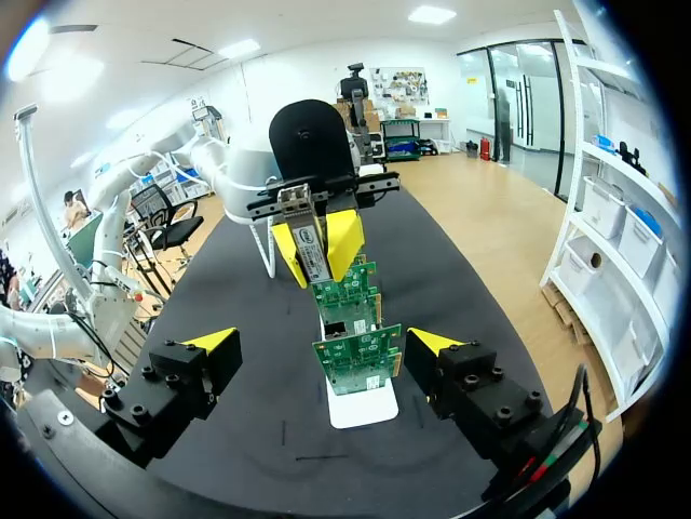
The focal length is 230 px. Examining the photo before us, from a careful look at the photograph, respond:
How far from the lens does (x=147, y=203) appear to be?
1544 mm

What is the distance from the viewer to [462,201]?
83.79 inches

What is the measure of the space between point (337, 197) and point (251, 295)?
0.34 m

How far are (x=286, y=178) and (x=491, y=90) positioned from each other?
15.196ft

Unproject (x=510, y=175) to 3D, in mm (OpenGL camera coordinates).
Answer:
(2725, 1187, -2562)

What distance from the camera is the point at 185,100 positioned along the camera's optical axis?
307.1cm

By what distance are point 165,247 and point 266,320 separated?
1.69 metres

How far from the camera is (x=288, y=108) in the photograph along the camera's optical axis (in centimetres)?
16.3

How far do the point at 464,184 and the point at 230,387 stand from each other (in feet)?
10.07

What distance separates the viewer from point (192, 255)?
2197 millimetres

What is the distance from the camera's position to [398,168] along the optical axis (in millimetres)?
3285

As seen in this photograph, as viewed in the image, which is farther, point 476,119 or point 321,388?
point 476,119

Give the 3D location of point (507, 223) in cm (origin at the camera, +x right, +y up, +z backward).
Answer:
(165.5, 28.2, -167.2)

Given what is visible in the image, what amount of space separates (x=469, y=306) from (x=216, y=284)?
0.51m

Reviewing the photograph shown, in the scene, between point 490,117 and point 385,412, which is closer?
point 385,412

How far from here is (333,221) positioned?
0.439 feet

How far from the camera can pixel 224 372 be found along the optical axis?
0.270 ft

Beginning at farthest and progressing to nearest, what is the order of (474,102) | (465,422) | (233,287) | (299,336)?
(474,102) → (233,287) → (299,336) → (465,422)

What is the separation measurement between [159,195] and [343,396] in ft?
7.58

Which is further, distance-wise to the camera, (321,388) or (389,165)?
(389,165)

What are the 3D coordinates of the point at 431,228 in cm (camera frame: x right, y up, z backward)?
(23.5, 5.8, -50.4)

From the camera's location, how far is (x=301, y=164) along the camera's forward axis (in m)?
0.19

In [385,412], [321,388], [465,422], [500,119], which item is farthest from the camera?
[500,119]
